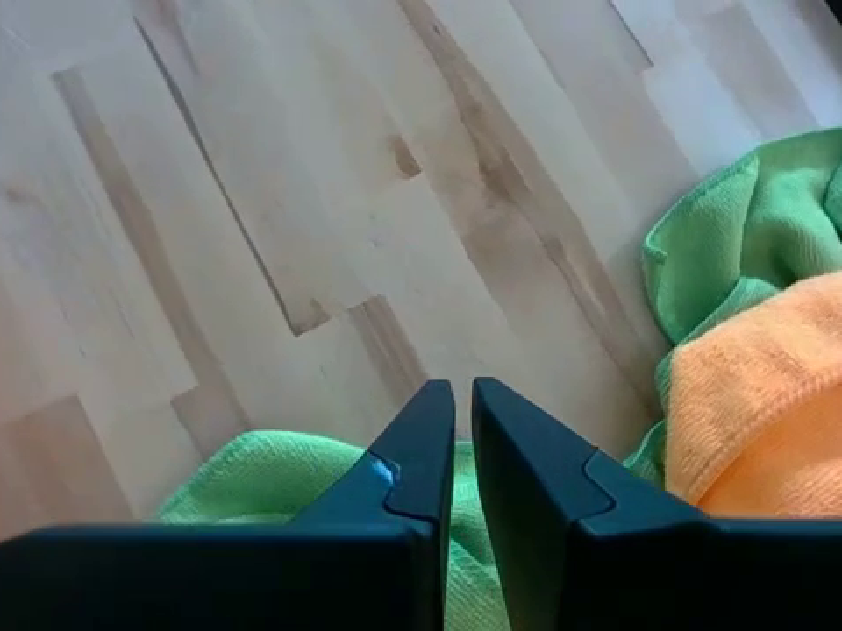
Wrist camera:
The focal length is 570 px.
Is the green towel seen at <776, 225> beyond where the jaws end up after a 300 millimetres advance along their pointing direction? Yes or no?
No
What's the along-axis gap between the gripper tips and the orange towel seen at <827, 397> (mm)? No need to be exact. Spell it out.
Eighty-nine millimetres
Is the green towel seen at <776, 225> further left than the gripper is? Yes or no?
No
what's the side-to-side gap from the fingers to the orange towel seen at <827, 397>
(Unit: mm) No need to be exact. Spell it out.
Right by one hundred thirty-nine millimetres
